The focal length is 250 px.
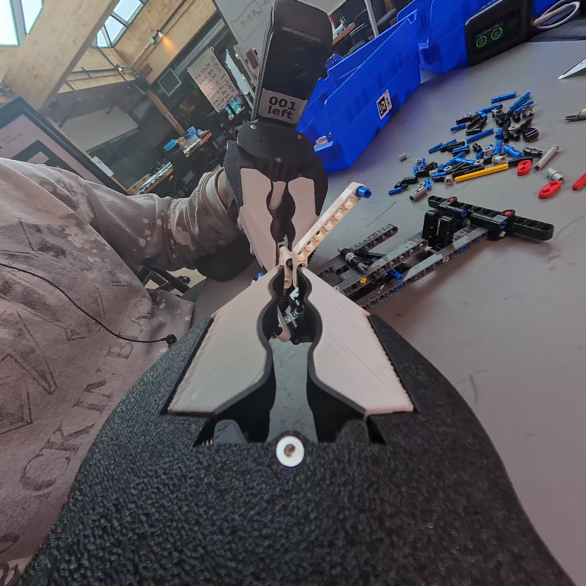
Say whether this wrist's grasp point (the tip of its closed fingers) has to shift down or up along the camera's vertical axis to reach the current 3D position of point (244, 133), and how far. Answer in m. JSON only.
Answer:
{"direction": "up", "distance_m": 0.128}

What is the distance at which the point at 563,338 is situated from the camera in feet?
0.42

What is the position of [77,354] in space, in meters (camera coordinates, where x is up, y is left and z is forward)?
(-0.063, 0.219, 0.251)

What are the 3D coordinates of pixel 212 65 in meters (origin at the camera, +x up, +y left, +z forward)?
(1.713, 0.608, 1.851)

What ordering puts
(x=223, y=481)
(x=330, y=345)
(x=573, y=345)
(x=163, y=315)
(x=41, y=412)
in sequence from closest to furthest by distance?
(x=223, y=481), (x=330, y=345), (x=573, y=345), (x=41, y=412), (x=163, y=315)

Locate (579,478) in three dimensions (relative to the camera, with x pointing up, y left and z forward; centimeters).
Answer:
(-7.4, -11.4, 9.8)

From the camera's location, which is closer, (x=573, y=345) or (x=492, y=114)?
(x=573, y=345)

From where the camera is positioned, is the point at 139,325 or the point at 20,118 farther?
the point at 20,118

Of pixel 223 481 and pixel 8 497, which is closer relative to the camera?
pixel 223 481

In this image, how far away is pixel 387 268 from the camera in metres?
0.18

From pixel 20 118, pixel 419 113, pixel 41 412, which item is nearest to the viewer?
pixel 41 412

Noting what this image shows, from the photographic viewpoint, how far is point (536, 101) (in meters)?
0.26

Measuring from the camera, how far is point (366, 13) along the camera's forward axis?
2.16 metres

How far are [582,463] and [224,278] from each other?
1.271 feet

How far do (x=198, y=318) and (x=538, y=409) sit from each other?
362mm

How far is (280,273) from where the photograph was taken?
0.12 meters

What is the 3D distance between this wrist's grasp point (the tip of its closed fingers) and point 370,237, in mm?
86

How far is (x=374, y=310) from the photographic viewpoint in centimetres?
20.3

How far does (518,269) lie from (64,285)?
0.40 metres

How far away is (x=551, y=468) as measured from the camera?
0.10 meters

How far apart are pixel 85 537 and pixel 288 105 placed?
271mm

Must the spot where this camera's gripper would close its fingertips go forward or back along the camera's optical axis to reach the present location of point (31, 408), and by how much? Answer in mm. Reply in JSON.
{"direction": "forward", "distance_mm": 56}

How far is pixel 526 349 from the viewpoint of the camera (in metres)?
0.13

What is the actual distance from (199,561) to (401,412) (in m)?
0.05

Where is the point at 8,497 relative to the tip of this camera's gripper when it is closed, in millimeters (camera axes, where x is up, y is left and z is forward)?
(-161, 204, 24)

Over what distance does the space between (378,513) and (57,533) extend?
58 millimetres

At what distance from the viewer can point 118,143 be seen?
498.5 cm
